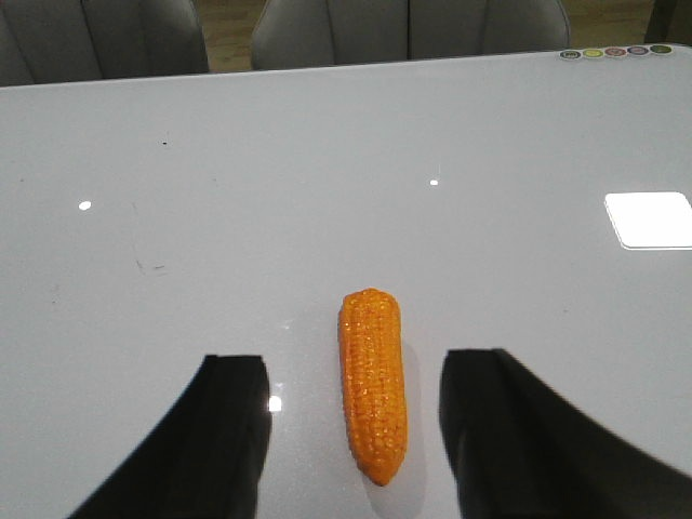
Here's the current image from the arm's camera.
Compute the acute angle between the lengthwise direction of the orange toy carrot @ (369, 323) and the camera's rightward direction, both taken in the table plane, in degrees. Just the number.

89

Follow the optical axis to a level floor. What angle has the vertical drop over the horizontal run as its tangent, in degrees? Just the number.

44

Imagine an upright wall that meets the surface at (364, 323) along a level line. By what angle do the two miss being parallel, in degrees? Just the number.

86

